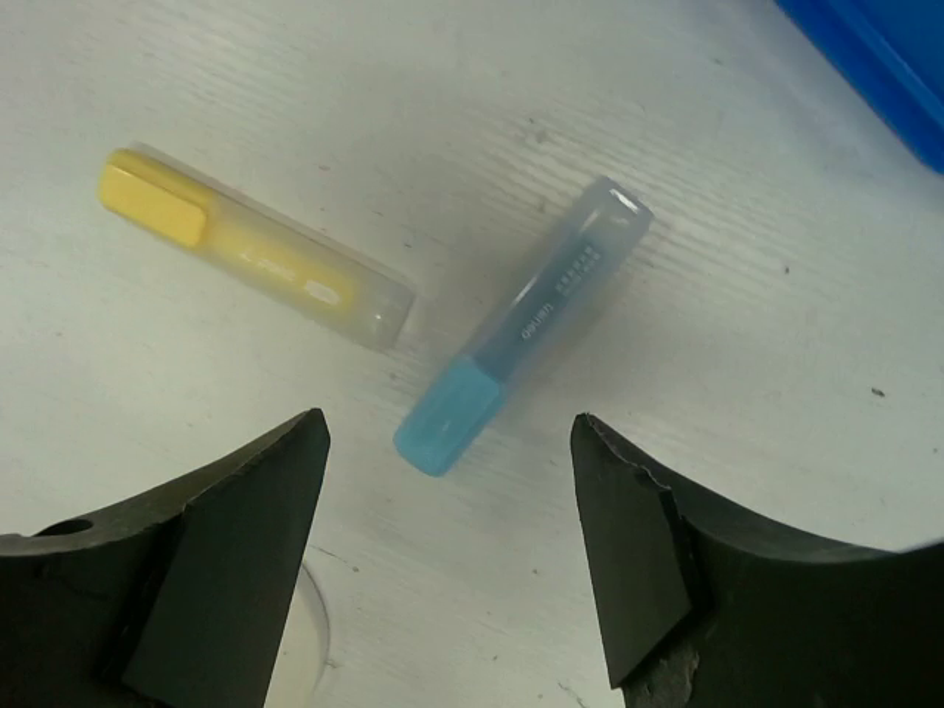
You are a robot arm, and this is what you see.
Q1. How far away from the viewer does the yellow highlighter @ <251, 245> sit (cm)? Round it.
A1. roughly 20cm

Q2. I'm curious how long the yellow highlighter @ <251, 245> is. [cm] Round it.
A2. roughly 12cm

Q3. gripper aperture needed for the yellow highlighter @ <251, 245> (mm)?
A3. roughly 27mm

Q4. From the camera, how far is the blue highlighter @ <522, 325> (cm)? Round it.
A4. roughly 19cm

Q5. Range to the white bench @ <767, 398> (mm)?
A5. roughly 196mm

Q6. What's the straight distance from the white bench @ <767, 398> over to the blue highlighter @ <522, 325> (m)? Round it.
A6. roughly 0.09m

